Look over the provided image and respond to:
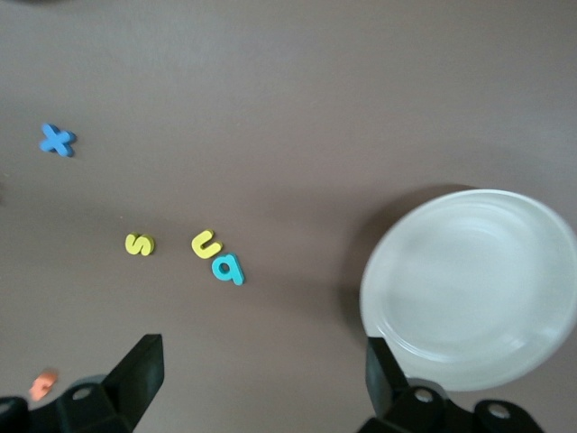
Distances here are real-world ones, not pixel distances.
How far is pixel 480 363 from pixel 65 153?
445 millimetres

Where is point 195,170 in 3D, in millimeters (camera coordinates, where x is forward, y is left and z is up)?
(319, 87, 44)

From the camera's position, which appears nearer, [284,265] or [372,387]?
[372,387]

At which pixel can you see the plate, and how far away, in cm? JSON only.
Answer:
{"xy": [469, 280], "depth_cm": 33.4}

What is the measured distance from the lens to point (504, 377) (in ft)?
1.105

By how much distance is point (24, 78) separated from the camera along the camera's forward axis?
11.94 inches

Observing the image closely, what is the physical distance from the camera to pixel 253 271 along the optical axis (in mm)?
341

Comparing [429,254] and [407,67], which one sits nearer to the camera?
[407,67]

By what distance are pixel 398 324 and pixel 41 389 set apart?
0.386 meters

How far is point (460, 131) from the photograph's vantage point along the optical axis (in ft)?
0.999

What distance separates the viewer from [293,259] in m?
0.337

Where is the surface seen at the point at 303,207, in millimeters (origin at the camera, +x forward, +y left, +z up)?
(324, -12, 9)

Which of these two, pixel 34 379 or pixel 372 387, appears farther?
pixel 34 379

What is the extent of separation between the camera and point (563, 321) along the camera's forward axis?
1.057 feet

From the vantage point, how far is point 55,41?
0.296 m

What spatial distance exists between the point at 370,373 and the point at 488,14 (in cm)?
29.9

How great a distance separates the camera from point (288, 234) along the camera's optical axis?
0.331 m

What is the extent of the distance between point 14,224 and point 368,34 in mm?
372
